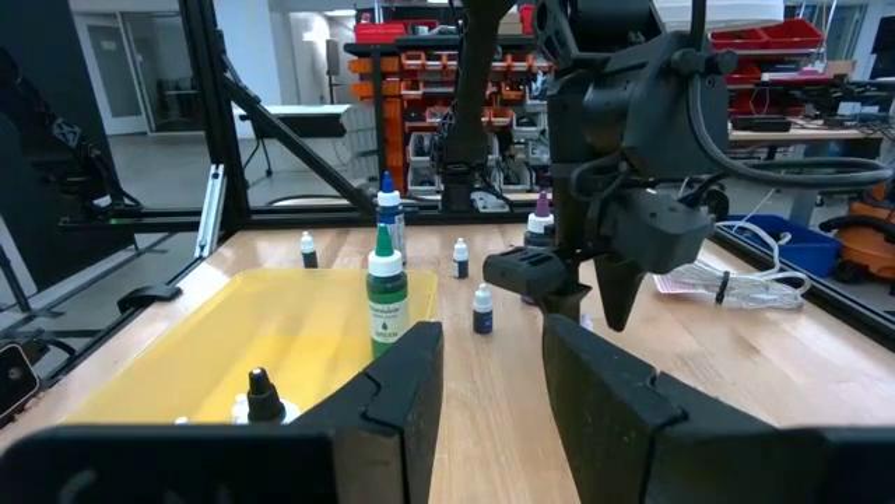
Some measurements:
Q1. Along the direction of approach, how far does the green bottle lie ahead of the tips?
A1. ~23.7 centimeters

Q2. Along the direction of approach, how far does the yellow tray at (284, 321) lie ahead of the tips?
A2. ~28.8 centimeters

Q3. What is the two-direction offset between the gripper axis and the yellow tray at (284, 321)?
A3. 17.1 centimeters to the left; 15.8 centimeters down

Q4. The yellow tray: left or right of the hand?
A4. left

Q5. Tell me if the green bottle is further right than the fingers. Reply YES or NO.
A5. NO

